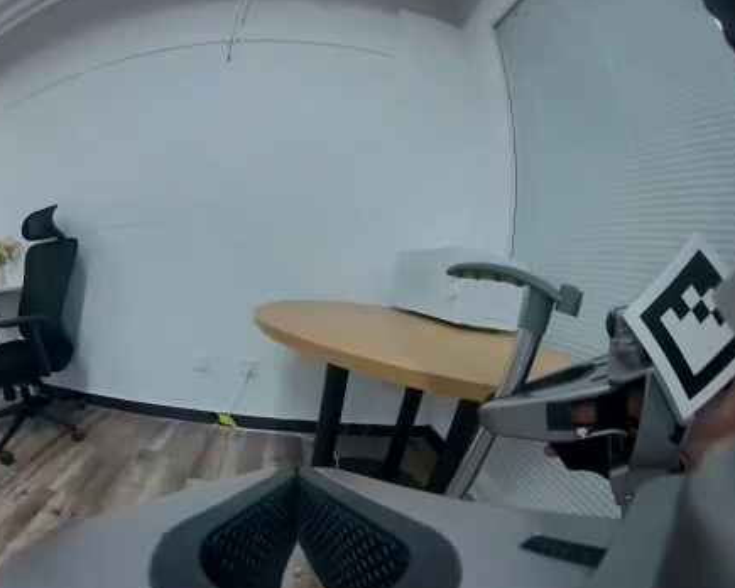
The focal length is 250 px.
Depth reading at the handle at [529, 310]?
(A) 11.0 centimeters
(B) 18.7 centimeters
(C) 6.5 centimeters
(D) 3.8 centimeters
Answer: (B) 18.7 centimeters
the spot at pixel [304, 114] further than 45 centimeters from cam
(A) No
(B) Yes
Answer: (B) Yes
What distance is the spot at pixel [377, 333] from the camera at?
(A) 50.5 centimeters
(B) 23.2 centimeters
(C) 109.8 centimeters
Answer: (A) 50.5 centimeters
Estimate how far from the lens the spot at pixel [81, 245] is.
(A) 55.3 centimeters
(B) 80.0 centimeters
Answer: (B) 80.0 centimeters
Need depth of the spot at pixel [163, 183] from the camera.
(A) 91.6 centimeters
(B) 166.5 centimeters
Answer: (A) 91.6 centimeters
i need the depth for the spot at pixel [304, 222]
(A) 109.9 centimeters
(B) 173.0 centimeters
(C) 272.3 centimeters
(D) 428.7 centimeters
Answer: (A) 109.9 centimeters
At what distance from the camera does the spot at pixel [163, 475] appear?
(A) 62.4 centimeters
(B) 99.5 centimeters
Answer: (A) 62.4 centimeters
